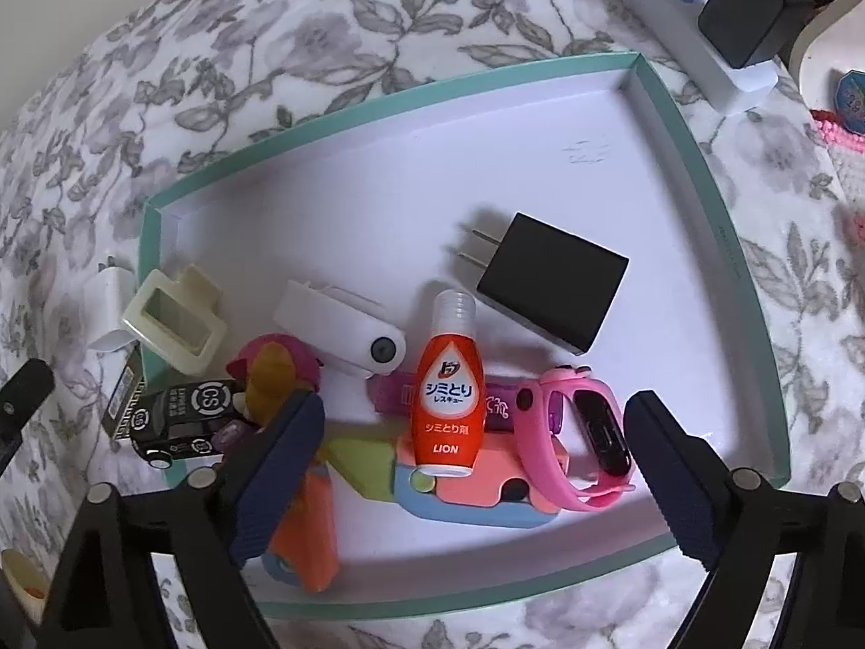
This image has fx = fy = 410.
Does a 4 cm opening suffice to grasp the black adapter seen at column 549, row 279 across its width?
nope
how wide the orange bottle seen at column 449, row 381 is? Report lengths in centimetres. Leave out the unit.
2.6
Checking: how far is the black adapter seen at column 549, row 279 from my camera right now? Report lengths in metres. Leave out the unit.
0.159
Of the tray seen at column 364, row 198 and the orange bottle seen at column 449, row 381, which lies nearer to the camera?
orange bottle
